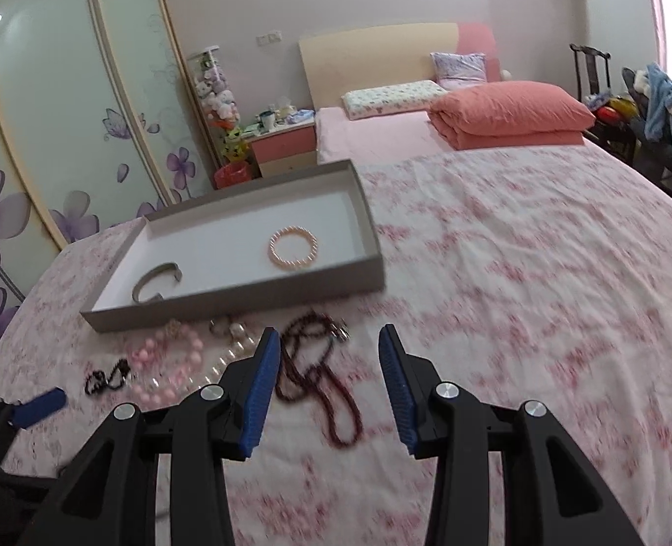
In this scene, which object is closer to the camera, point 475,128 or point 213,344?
point 213,344

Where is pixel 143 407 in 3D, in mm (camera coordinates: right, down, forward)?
(-153, 111, 190)

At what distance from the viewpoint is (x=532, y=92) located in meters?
0.908

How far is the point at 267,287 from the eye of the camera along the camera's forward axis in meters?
0.228

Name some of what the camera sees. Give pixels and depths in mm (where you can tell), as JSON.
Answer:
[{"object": "pale peach beaded bracelet", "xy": [293, 244]}, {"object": "pink floral bedspread", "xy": [502, 282], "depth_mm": 217}, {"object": "grey open cuff bangle", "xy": [156, 281]}]

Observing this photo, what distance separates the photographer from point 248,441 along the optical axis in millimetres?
69

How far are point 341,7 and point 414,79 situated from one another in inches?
29.95

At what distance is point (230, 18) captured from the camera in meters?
1.493

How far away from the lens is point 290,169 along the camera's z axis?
6.508 feet

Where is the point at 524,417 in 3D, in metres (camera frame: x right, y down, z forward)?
(0.050, 0.039, 0.062)

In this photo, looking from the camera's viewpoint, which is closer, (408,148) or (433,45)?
(408,148)

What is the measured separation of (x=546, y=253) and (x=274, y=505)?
0.284 m

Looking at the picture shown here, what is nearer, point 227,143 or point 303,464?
point 303,464

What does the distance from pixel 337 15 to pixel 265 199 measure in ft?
6.719

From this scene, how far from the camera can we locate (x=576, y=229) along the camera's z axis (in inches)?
9.34

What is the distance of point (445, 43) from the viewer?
1.615m

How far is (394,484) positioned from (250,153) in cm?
219.4

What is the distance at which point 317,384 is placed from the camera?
0.620 feet
